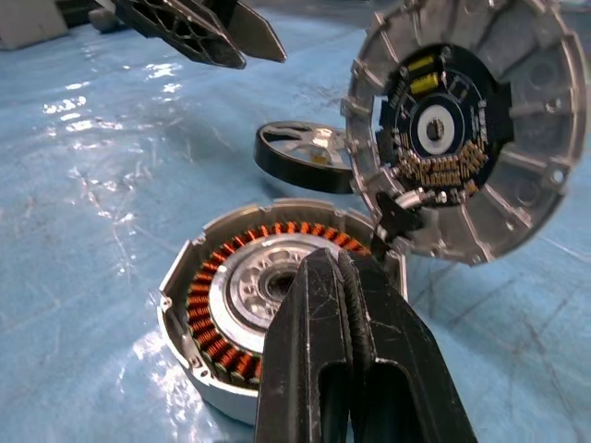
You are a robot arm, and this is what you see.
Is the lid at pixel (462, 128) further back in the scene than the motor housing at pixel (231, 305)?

no

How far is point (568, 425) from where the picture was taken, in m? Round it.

0.12 metres

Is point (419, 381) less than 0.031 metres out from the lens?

no

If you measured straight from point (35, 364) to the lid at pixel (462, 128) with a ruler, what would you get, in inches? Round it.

8 inches

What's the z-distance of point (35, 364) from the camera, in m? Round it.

0.16 metres

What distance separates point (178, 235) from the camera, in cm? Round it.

21 centimetres

